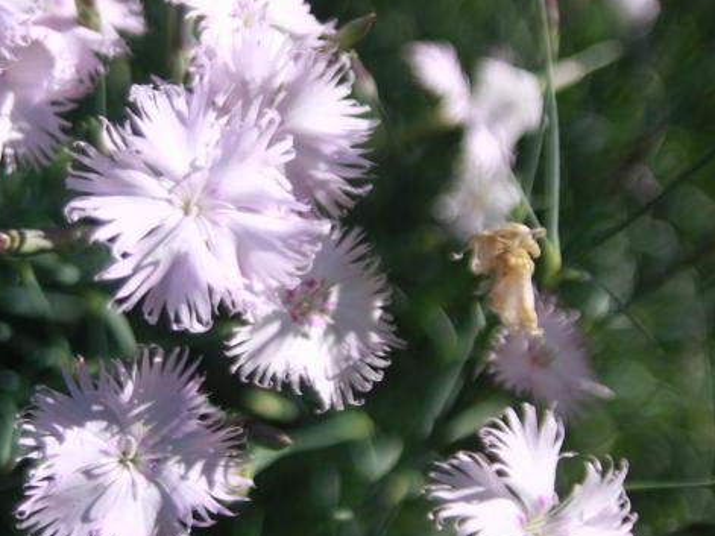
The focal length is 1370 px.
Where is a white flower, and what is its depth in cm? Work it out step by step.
Position in the image: (195, 207)
Opposite edges: (107, 125), (274, 289)
Size in pixels = sqrt((274 - 107)**2 + (289 - 125)**2) = 234 px
Physical size ~ 3.5 cm
Distance from the camera = focal length * physical size / size in pixels = 1370 * 3.5 / 234 = 20.5 cm
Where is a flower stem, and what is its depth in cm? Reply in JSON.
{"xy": [544, 28], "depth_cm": 22.7}
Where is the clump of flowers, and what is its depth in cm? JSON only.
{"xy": [245, 184], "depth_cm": 20.2}
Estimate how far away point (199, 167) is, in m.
0.205
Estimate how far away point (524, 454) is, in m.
0.213
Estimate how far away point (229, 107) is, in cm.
20.9
